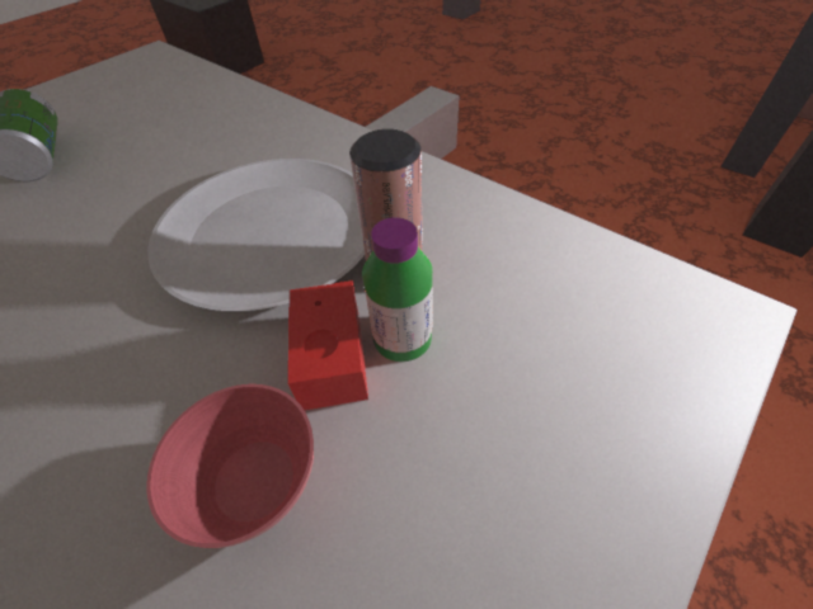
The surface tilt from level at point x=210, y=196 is 25 degrees.
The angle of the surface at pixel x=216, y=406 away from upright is 17 degrees.
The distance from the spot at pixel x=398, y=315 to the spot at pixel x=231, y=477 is 16.1 cm.
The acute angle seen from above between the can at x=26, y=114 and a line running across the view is 66 degrees.
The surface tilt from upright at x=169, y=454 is 17 degrees.
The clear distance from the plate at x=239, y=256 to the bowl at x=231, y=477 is 9.1 cm.
